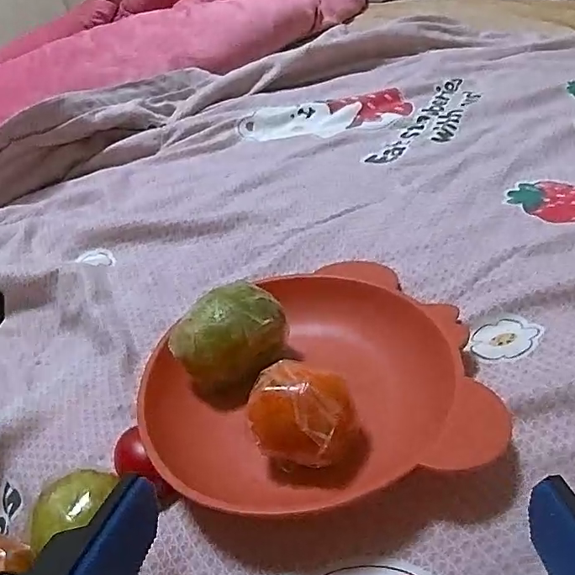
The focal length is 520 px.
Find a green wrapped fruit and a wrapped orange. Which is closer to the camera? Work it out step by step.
Green wrapped fruit: at (229, 334), depth ≈ 22.5 cm
Wrapped orange: at (303, 414), depth ≈ 17.9 cm
Compare the depths: 17.9 < 22.5
Closer: wrapped orange
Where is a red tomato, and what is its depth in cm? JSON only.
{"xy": [132, 453], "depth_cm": 19.6}
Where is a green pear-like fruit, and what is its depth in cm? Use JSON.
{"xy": [71, 506], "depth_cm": 16.8}
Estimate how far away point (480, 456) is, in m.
0.163
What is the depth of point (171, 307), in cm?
28.8
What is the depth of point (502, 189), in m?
0.335
